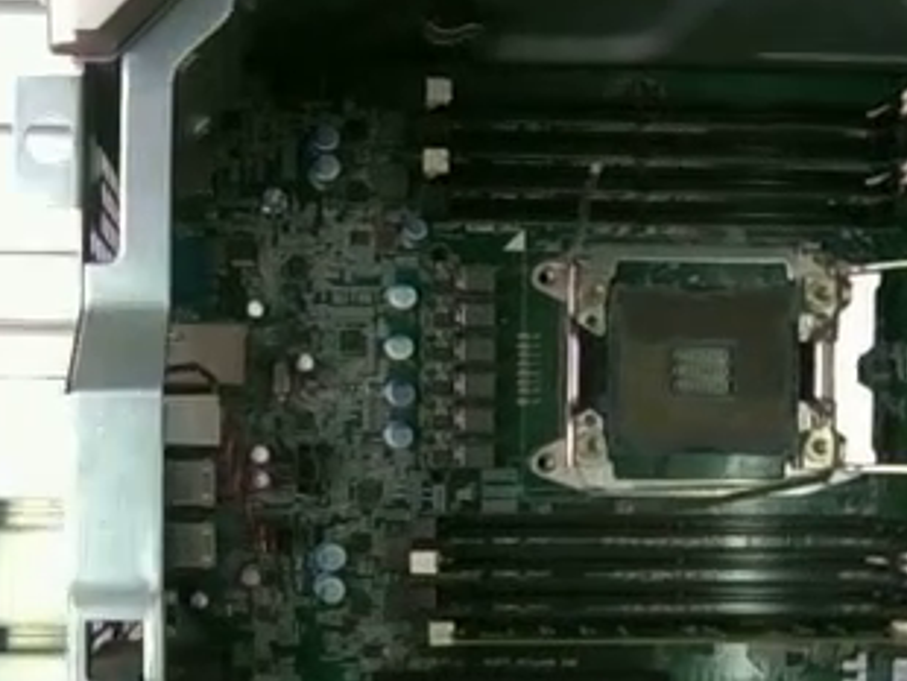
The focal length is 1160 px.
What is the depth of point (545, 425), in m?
0.349
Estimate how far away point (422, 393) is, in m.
0.348
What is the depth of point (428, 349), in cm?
34.7
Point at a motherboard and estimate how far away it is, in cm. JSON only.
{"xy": [659, 489], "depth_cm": 34.9}
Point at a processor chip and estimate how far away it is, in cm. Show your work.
Position in the image: (703, 358)
Endpoints: (614, 362), (798, 366)
Size in the image = sqrt((798 - 614)**2 + (366 - 362)**2) = 184 px
True size ~ 5.7 cm
Distance = focal length * true size / size in the image = 1160 * 5.7 / 184 = 35.9 cm
